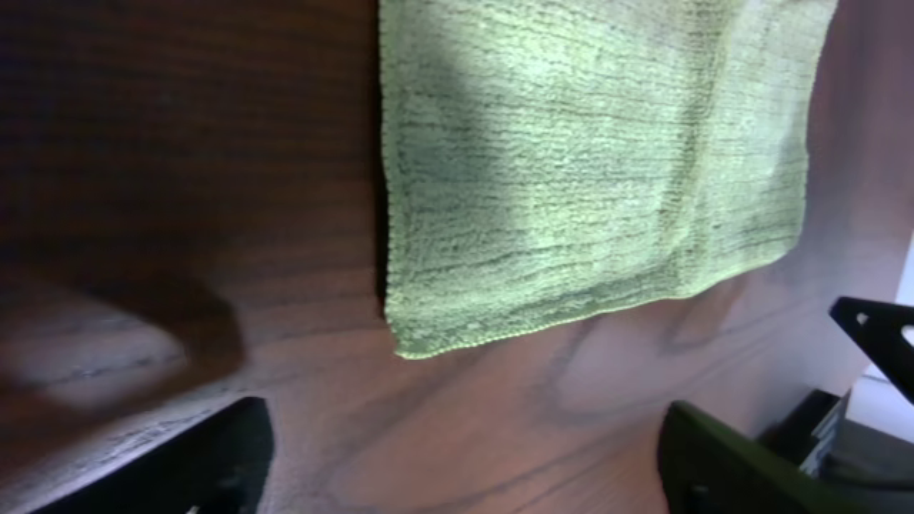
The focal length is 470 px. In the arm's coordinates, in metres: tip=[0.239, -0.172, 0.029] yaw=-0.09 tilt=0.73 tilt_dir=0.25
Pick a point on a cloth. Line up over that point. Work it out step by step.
Cloth: at (586, 159)
Where the gripper would land: (359, 354)
Gap right in the image ≈ 0.088 m
Gap up in the image ≈ 0.051 m
Image right, in the arm's axes = (cos(yaw), sin(yaw)) = (cos(-0.09), sin(-0.09)) = (0.996, -0.090)
Image up, in the arm's axes = (-sin(yaw), cos(yaw)) = (0.090, 0.996)
Move = gap right * image right + gap up * image up = 0.088 * (0.996, -0.090) + 0.051 * (0.090, 0.996) = (0.092, 0.043) m
Target = tip + move = (0.239, -0.172) + (0.092, 0.043) = (0.331, -0.129) m
Length of the move = sqrt(0.092^2 + 0.043^2) = 0.102 m
Lined up already (within 0.02 m)? 0.102 >= 0.02, so no
